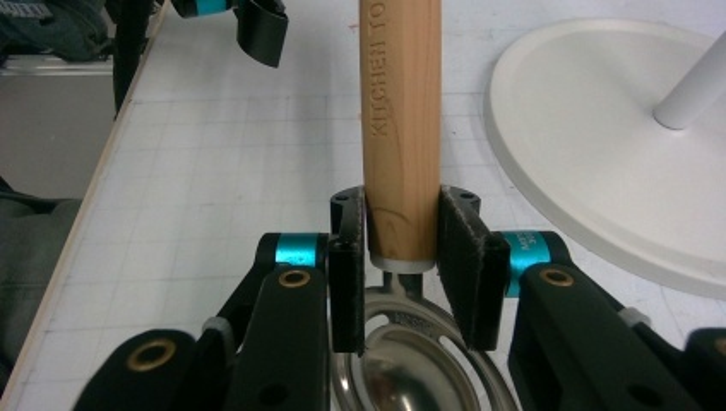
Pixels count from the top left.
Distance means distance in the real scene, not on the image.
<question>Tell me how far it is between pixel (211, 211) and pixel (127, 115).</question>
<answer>Approximately 9.5 cm.</answer>
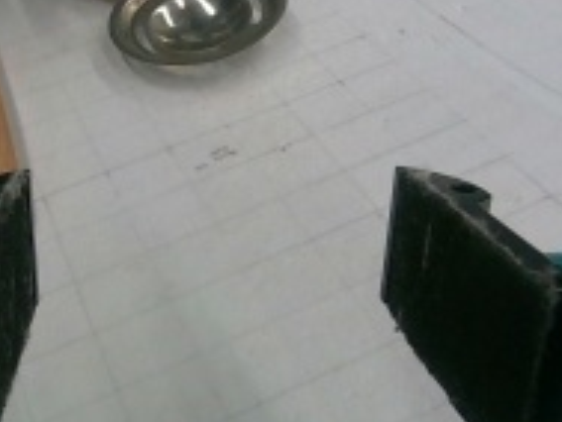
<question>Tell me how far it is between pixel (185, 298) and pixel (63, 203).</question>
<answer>Approximately 5.8 cm.</answer>
